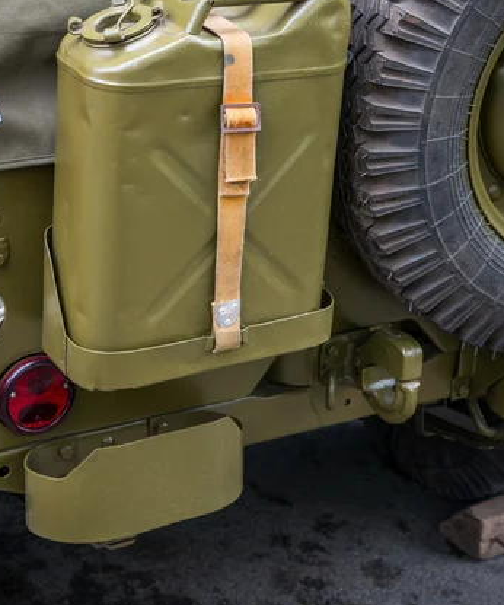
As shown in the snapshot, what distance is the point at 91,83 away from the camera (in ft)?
6.54

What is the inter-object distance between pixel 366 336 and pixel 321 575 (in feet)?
2.77

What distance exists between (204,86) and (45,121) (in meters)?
0.34

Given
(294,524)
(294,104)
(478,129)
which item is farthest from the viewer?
(294,524)

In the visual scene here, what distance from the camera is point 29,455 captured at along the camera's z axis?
248cm

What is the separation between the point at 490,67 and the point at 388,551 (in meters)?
1.54

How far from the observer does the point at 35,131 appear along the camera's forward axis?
222cm

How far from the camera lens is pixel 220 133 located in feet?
6.91

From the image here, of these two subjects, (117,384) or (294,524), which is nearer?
(117,384)

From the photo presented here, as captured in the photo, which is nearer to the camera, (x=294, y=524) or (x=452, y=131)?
(x=452, y=131)

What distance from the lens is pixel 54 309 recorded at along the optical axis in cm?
226

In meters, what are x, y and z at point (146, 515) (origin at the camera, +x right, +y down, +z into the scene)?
(-0.22, 0.43, 2.50)

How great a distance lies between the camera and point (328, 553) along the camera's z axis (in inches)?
134

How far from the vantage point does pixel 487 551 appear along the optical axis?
11.2 ft

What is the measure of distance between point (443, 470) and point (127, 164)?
193 centimetres

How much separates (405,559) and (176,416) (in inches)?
42.7

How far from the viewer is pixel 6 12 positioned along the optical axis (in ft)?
7.04

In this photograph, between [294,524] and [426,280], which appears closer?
[426,280]

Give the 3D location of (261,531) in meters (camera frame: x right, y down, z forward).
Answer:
(0.03, 0.64, 3.47)

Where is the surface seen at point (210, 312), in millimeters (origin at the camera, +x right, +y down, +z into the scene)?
(-77, 19, 2267)

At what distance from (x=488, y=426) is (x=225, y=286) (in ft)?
4.30

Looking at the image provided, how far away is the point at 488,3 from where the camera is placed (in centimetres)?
228

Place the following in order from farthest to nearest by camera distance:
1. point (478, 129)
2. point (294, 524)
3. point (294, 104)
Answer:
point (294, 524), point (478, 129), point (294, 104)
